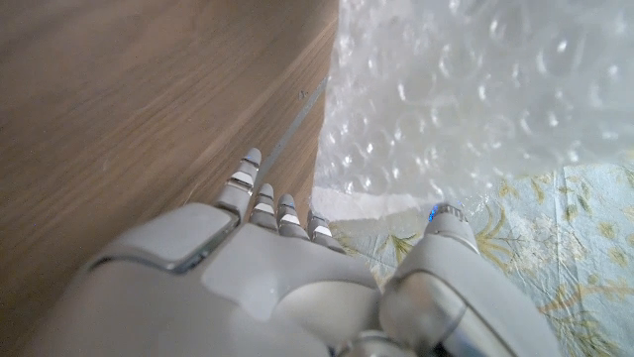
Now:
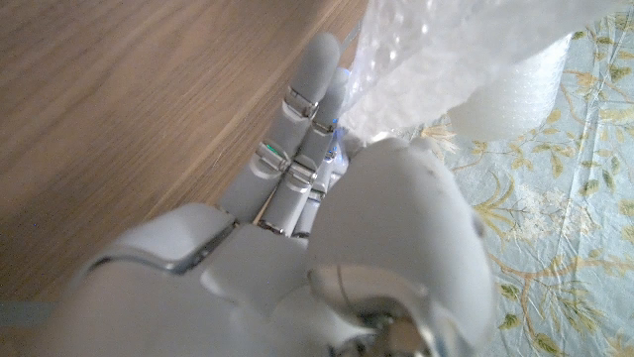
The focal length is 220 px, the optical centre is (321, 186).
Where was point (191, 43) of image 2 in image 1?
[159, 38]
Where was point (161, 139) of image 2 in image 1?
[101, 171]
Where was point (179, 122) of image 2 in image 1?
[133, 146]
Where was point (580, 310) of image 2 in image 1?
[596, 345]
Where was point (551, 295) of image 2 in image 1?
[565, 330]
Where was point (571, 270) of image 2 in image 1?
[576, 299]
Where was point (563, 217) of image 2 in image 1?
[556, 243]
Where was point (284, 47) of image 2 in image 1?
[275, 65]
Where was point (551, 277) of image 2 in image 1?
[560, 309]
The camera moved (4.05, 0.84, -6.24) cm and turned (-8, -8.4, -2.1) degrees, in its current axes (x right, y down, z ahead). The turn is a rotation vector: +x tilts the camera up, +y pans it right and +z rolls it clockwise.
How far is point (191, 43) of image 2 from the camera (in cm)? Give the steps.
Match in image 1: (159, 38)
Lens distortion: small, but non-square pixels can throw off triangulation
Depth by eye ≈ 21.7 cm
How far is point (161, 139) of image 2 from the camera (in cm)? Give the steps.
Match in image 1: (101, 171)
Lens distortion: small
With the camera's turn undone = (101, 171) rotated by (8, 8.4, 2.1) degrees = (155, 137)
Parallax in x = 155 - 161 = -6 px, too small to triangulate
Depth by eye ≈ 22.5 cm
